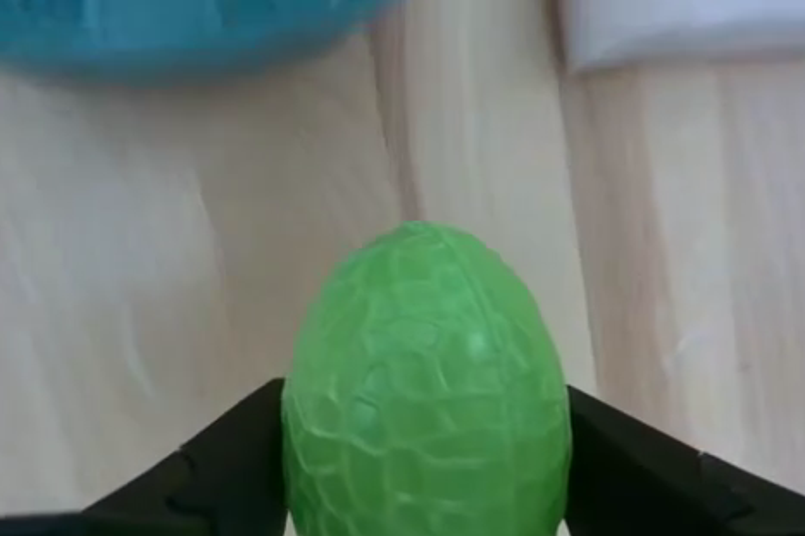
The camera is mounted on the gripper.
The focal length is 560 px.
If the teal container at column 106, row 37 must leave the photo by the nearest side, which way does it travel, right or left?
Left.
If the wrist turned the camera away from the teal container at column 106, row 37, would it be turning left or right?
Right.
